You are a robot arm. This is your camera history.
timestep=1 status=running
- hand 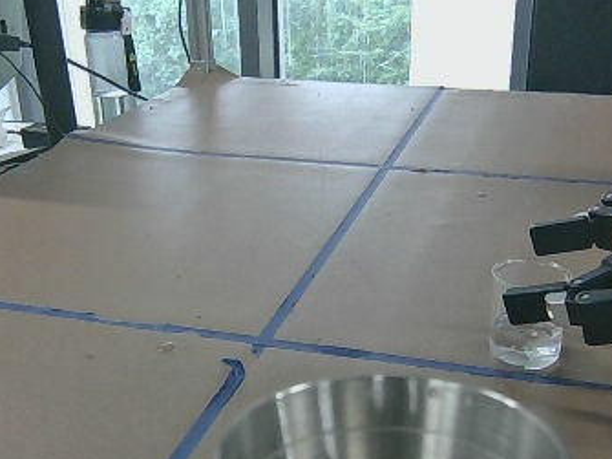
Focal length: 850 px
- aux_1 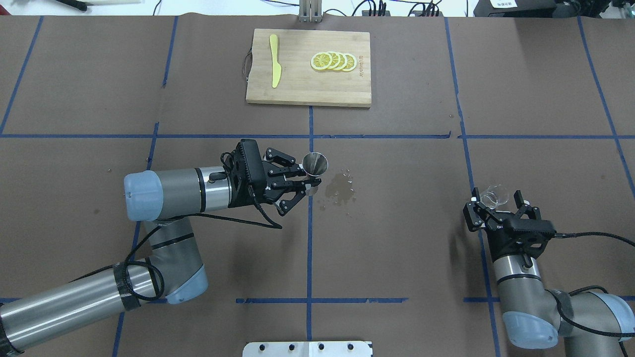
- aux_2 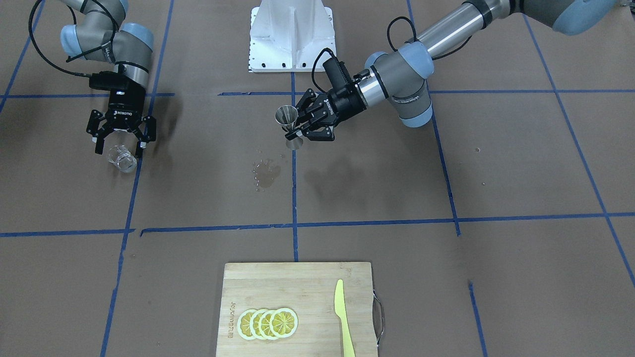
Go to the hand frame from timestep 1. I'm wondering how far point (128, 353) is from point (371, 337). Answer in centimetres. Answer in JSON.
{"result_cm": 16.6}
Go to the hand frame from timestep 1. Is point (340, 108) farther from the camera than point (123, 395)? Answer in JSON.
{"result": true}
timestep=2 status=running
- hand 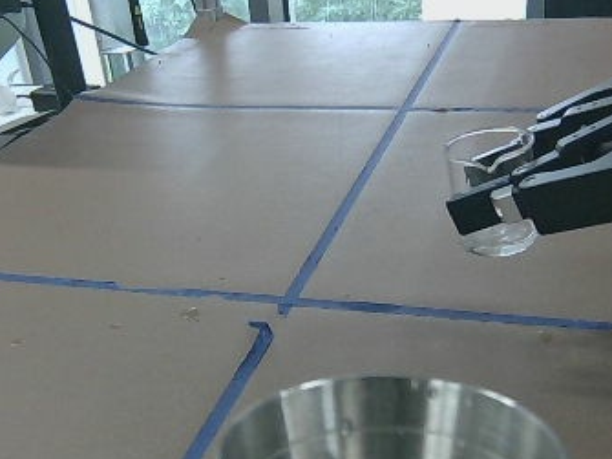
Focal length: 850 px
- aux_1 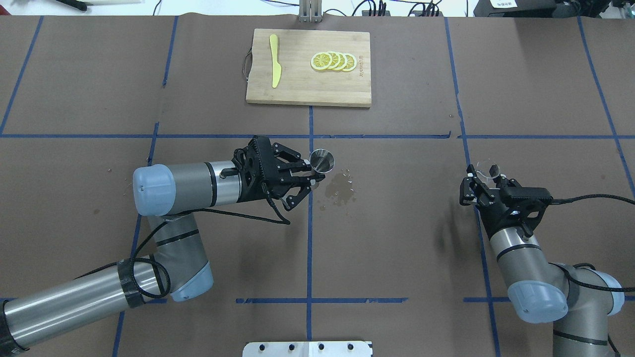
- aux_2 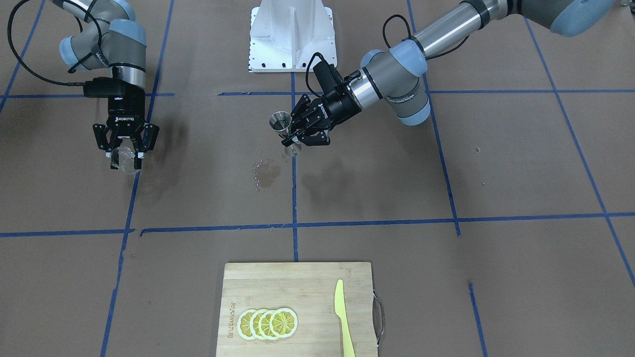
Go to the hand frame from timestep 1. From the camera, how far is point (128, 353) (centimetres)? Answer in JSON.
{"result_cm": 57.4}
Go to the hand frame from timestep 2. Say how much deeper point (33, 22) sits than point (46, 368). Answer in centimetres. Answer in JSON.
{"result_cm": 65.6}
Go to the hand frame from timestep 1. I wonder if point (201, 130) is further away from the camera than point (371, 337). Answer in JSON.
{"result": true}
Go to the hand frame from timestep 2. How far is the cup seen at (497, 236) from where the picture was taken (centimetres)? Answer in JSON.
{"result_cm": 45.4}
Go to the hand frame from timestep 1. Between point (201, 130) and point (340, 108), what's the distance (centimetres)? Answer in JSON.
{"result_cm": 20.3}
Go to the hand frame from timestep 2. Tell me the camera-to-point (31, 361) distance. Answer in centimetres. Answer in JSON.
{"result_cm": 53.1}
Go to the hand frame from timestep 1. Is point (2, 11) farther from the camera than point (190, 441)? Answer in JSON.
{"result": true}
